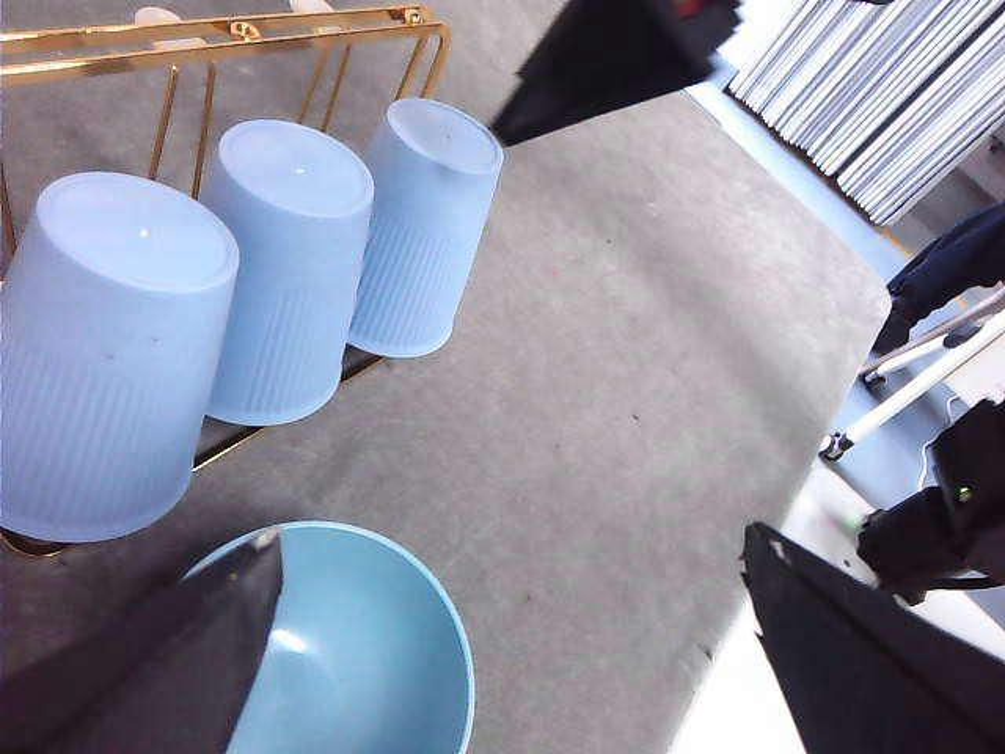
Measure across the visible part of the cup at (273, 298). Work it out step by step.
Actual size ≈ 12.8 cm
Opposite edges: (258, 424), (296, 125)
Apparent size = √((296 − 258)² + (424 − 125)²) = 301 px
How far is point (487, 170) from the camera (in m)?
0.321
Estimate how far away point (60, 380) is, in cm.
21.6
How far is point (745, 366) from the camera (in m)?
0.615
